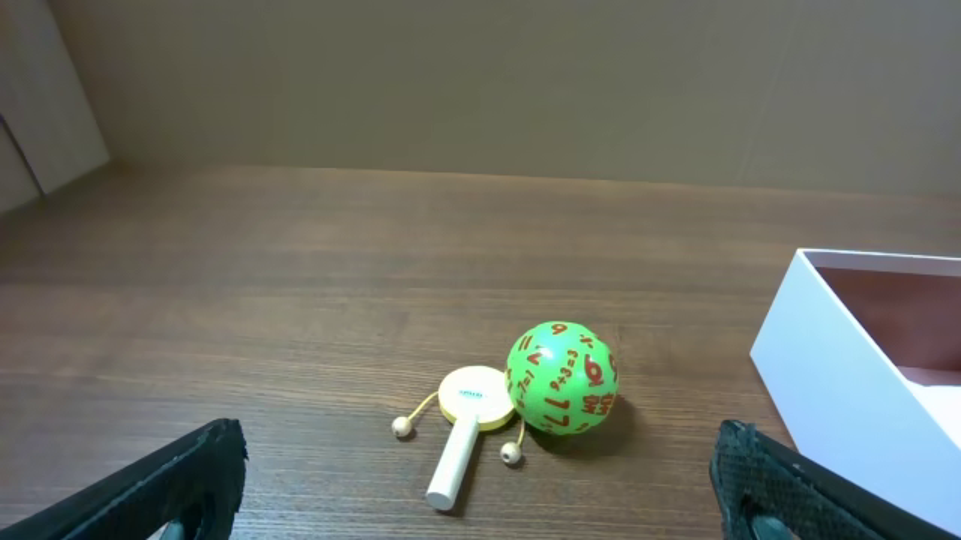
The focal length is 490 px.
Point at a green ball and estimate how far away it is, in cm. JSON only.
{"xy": [562, 369], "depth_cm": 26.2}
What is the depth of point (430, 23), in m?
0.53
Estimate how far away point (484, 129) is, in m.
0.59
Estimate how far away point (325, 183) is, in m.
0.60
